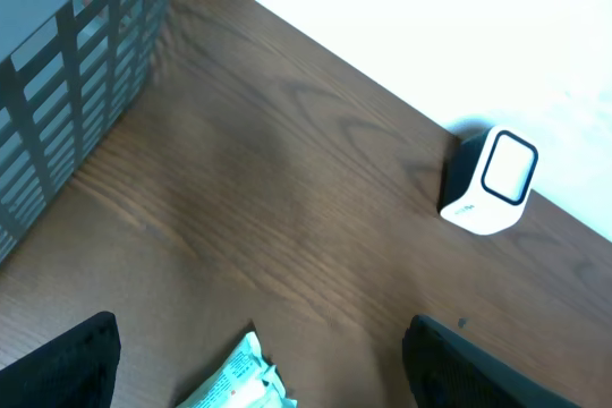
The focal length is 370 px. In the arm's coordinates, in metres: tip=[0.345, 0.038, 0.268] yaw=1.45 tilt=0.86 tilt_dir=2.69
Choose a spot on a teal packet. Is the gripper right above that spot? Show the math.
Teal packet: at (246, 385)
Where the gripper would land: (149, 332)
Offset right in the picture: about 0.086 m
Offset up in the picture: about -0.044 m
Picture right, in the arm's axes = (cos(yaw), sin(yaw)) = (cos(1.45), sin(1.45)) = (0.121, 0.993)
Picture up, in the arm's axes = (-sin(yaw), cos(yaw)) = (-0.993, 0.121)
Move = offset right * picture right + offset up * picture up = 0.086 * (0.121, 0.993) + (-0.044) * (-0.993, 0.121) = (0.054, 0.080) m
New position = tip + move = (0.345, 0.038) + (0.054, 0.080) = (0.399, 0.118) m
Distance to move = sqrt(0.054^2 + 0.080^2) = 0.097 m
Lined up (within 0.02 m)? 0.097 >= 0.02, so no
